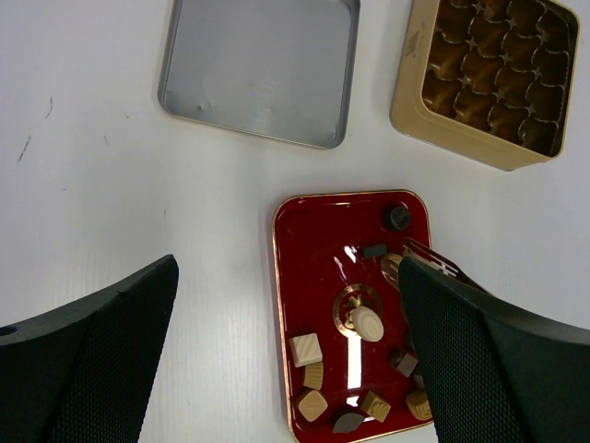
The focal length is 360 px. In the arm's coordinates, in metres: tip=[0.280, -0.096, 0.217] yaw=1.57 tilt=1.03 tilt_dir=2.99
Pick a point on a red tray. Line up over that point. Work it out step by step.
Red tray: pixel (323, 231)
Where the gripper would land: (237, 269)
Error right in the picture ≈ 0.084 m
Error up in the picture ≈ 0.039 m
Picture right, in the arm's axes = (cos(yaw), sin(yaw)) = (cos(1.57), sin(1.57)) = (0.001, 1.000)
Picture up, in the arm's axes = (-sin(yaw), cos(yaw)) = (-1.000, 0.001)
Move = error right * picture right + error up * picture up = 0.084 * (0.001, 1.000) + 0.039 * (-1.000, 0.001) = (-0.039, 0.084) m
Goal = tip + move = (0.280, -0.096) + (-0.039, 0.084) = (0.241, -0.012) m
Distance to move = sqrt((-0.039)^2 + 0.084^2) = 0.093 m
Lined up to begin with (within 0.02 m)? 0.093 >= 0.02, so no
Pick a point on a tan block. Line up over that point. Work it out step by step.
Tan block: pixel (373, 406)
Where the gripper would land: (237, 269)
Error right in the picture ≈ 0.132 m
Error up in the picture ≈ -0.131 m
Picture right, in the arm's axes = (cos(yaw), sin(yaw)) = (cos(1.57), sin(1.57)) = (0.001, 1.000)
Picture up, in the arm's axes = (-sin(yaw), cos(yaw)) = (-1.000, 0.001)
Move = error right * picture right + error up * picture up = 0.132 * (0.001, 1.000) + (-0.131) * (-1.000, 0.001) = (0.131, 0.132) m
Goal = tip + move = (0.280, -0.096) + (0.131, 0.132) = (0.411, 0.036) m
Distance to move = sqrt(0.131^2 + 0.132^2) = 0.186 m
Lined up to begin with (within 0.02 m)? 0.186 >= 0.02, so no
